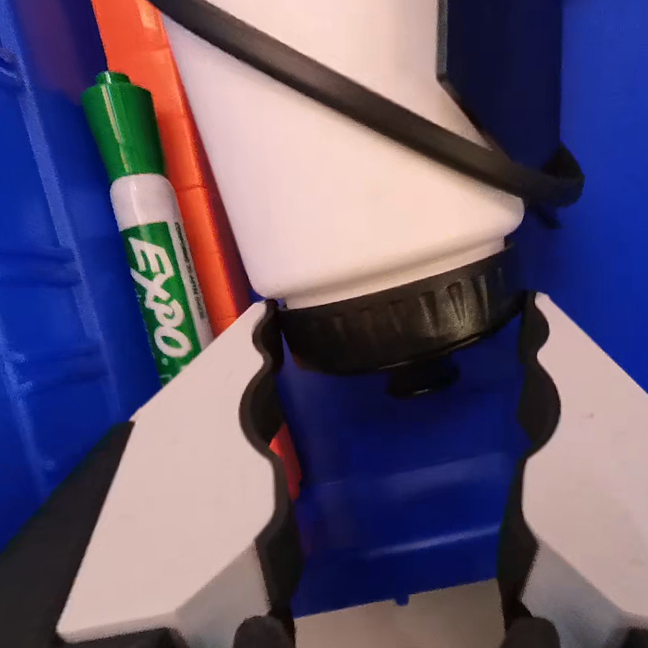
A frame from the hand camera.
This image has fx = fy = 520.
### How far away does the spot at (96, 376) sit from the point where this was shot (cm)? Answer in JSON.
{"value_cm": 13.9}

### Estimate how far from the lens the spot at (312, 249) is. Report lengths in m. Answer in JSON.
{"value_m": 0.109}

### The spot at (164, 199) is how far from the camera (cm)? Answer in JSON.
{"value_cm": 15.4}

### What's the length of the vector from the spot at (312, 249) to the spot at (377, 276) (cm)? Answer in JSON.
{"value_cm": 1.4}

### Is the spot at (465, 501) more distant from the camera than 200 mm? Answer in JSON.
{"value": false}

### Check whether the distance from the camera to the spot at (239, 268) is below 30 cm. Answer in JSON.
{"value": true}

